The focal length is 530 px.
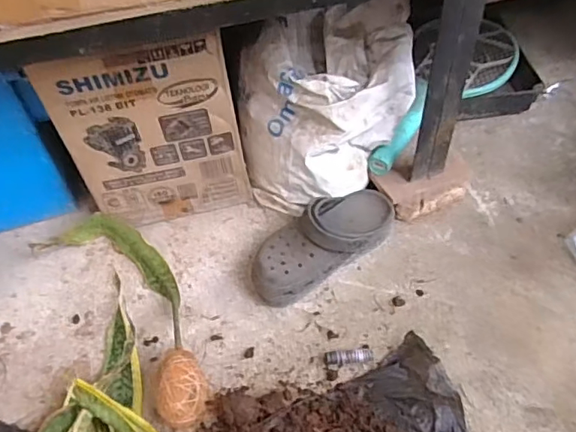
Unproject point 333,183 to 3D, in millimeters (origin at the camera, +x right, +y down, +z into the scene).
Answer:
(69, -48, 797)

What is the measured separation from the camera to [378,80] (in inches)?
29.36

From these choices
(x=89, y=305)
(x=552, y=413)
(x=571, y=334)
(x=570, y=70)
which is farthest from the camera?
(x=570, y=70)

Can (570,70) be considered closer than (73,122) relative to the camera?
No

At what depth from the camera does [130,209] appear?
2.690ft

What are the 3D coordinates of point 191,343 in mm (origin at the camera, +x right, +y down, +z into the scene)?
(-135, 178, 731)

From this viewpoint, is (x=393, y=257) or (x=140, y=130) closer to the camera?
(x=140, y=130)

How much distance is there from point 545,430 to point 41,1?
28.26 inches

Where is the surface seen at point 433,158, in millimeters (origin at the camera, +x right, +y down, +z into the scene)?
(214, -84, 779)

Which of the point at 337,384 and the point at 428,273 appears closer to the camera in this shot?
the point at 337,384

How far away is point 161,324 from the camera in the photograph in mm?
749

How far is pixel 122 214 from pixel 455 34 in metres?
0.536

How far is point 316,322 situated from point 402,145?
1.022 ft

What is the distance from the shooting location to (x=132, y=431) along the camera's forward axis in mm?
511

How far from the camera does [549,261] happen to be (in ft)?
2.538

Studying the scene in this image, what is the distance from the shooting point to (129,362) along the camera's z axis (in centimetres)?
69.1

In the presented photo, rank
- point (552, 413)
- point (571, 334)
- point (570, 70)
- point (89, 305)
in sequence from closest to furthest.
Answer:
point (552, 413) → point (571, 334) → point (89, 305) → point (570, 70)

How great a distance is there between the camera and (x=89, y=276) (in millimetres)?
815

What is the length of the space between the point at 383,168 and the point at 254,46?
0.871 feet

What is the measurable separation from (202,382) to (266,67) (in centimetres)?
44.6

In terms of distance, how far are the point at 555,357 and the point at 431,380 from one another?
0.186m

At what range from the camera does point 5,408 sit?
688mm

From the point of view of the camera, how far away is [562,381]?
0.665m
